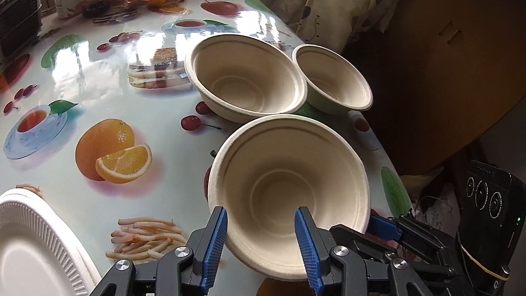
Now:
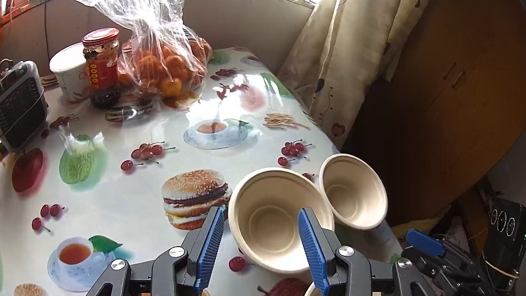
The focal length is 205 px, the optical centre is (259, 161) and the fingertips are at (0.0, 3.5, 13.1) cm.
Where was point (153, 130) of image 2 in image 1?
[133, 25]
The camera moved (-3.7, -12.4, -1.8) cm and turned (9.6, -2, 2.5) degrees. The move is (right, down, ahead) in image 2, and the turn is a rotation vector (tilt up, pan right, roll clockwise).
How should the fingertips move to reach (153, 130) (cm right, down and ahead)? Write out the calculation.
Match in image 1: (133, 25)
Lens distortion: too large to triangulate
Depth by eye ≈ 29.3 cm
Right of the camera ≈ -17.0 cm
Down from the camera ≈ -4.9 cm
Offset = (right, down, depth) - fingertips = (-17.0, -4.9, 29.3) - (0.0, 3.5, 13.1) = (-17.0, -8.4, 16.2) cm
Would the fingertips close on that exact spot? no
